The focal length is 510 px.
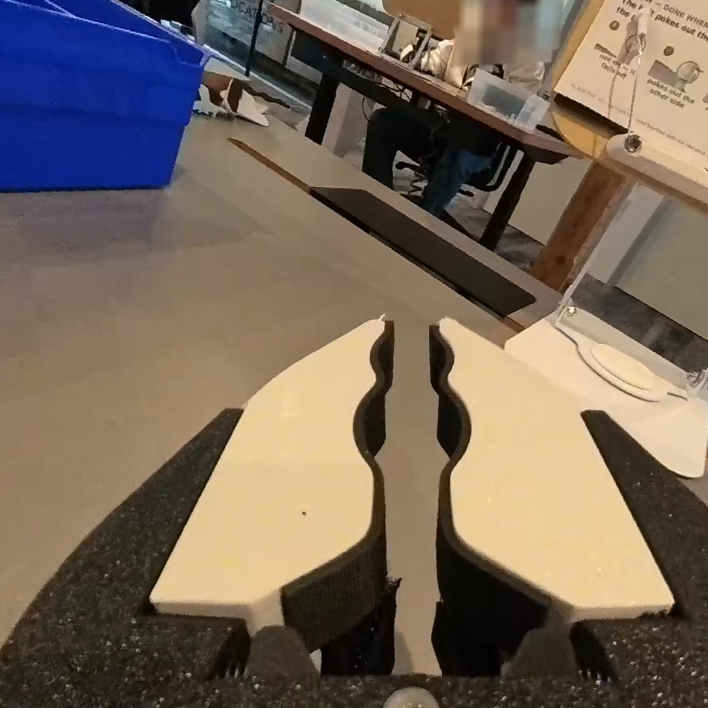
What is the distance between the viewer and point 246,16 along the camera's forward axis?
17.183 ft

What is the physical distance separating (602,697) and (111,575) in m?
0.059

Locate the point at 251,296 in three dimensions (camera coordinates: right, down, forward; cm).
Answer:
(-6.2, -3.5, 33.3)

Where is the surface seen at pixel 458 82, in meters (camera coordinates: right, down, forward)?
(0.417, -1.049, 1.984)

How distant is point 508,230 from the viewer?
3.906m

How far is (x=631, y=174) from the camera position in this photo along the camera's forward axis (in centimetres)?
35.9

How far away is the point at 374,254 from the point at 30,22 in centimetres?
26.8

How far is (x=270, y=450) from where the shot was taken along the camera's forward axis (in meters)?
0.087

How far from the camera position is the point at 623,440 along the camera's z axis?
3.21 inches

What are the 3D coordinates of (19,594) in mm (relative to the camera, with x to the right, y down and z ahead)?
(-93, 68, 154)

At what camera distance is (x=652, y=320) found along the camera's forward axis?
10.393ft

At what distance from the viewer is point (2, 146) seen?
1.037 feet

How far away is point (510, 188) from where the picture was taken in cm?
195.9

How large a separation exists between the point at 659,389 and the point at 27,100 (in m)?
0.484

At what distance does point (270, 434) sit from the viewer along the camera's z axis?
0.296 feet

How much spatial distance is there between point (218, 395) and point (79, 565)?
18.0 cm
